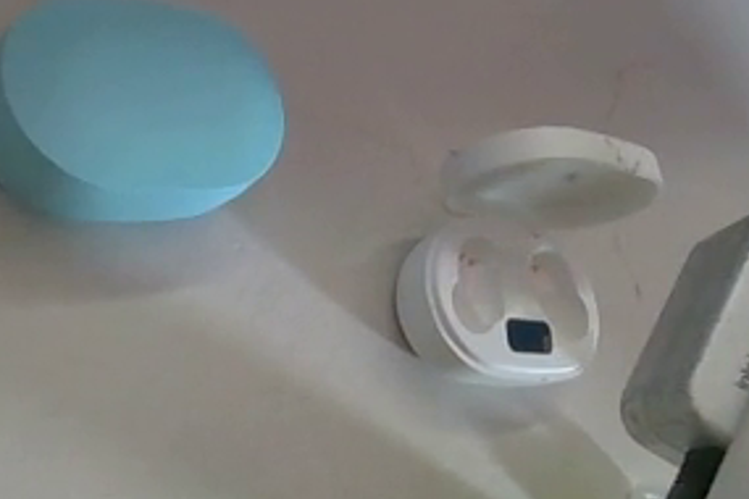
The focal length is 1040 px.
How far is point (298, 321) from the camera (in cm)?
23.2
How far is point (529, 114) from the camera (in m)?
0.306
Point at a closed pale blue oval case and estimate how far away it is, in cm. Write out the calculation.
Position in the image: (130, 143)
Edges: (99, 228), (156, 1)
Size in pixels = √((156 - 99)² + (228 - 1)²) = 234 px
Physical size ≈ 4.6 cm
Depth = focal length × physical size / size in pixels = 1040 × 4.6 / 234 = 20.4 cm
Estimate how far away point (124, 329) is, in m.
0.205
